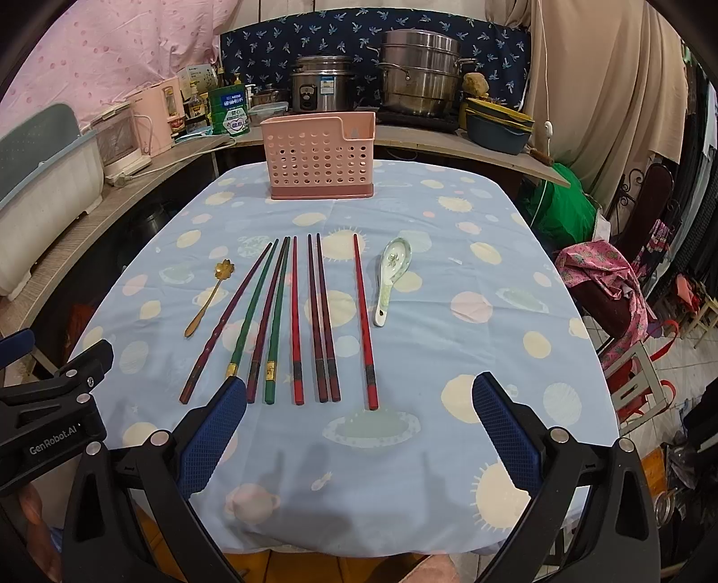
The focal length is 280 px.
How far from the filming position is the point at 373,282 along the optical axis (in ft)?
1.040

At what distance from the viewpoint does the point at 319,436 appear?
0.199m

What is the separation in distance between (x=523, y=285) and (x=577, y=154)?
121.3 centimetres

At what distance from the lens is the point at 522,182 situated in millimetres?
820

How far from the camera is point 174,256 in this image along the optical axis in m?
0.356

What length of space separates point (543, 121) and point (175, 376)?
1391mm

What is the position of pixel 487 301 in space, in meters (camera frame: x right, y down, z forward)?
(0.145, 0.000, 0.298)

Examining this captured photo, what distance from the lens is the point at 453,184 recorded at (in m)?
0.532

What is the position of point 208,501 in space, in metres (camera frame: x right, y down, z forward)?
(-0.119, 0.157, 0.151)

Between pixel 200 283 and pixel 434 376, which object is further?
pixel 200 283

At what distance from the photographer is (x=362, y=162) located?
1.383 ft

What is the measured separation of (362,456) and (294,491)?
59 mm

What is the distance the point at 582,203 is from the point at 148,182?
4.451 ft

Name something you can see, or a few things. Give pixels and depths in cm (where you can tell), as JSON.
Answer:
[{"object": "gold flower-bowl spoon", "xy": [223, 270], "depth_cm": 32.9}, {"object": "blue patterned tablecloth", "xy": [448, 340], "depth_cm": 26.2}, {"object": "empty pink perforated utensil holder", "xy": [321, 154], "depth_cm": 40.7}, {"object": "rice cooker", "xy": [321, 83], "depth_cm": 76.9}, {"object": "white ceramic spoon", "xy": [389, 278], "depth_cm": 31.9}, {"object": "grey-white dish rack", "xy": [40, 179]}]

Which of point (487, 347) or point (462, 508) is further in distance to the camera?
point (487, 347)

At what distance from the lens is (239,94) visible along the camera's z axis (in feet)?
2.088

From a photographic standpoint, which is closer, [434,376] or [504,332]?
[434,376]

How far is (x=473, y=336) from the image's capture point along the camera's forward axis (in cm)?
26.5
